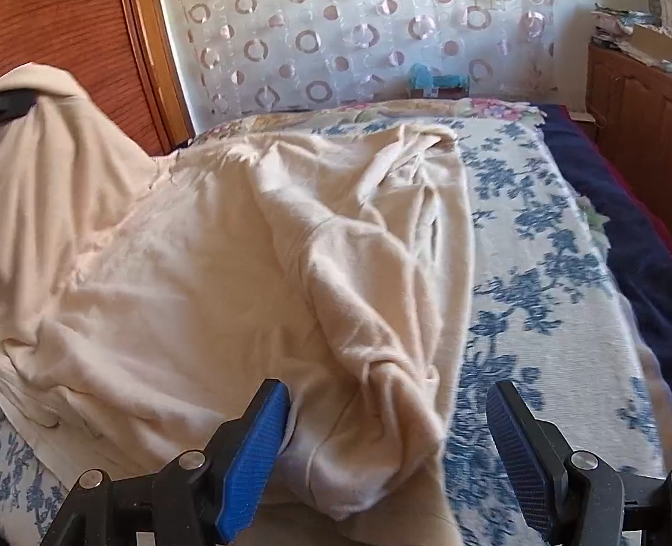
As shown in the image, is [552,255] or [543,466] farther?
[552,255]

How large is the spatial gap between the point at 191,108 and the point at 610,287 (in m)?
2.485

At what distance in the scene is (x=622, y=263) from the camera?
0.534 m

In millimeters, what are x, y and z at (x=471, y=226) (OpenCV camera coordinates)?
(83, -30, 226)

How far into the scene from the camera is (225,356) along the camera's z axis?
0.174m

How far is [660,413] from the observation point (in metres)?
0.318

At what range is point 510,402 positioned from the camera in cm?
9.1

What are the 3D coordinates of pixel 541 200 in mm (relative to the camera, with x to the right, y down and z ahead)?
(146, -55, 242)

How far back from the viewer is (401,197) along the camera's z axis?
22.3cm

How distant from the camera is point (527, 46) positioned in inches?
61.09

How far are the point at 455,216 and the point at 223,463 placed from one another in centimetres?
20.2

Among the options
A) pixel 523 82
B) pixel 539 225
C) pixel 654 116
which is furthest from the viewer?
pixel 523 82

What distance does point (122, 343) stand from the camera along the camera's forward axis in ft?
0.615

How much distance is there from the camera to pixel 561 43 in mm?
1489

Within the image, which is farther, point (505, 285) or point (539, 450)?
point (505, 285)

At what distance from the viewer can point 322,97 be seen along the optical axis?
2.019m

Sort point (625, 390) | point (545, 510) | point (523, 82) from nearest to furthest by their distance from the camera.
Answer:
1. point (545, 510)
2. point (625, 390)
3. point (523, 82)

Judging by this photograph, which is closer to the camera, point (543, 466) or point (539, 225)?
point (543, 466)

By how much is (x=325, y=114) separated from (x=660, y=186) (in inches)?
53.70

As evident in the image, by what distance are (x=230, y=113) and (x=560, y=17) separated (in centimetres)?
197.5

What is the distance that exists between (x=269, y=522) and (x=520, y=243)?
20.3cm

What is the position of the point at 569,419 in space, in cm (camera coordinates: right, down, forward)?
(9.6, 6.1, 12.9)

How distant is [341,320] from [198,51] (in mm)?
2404
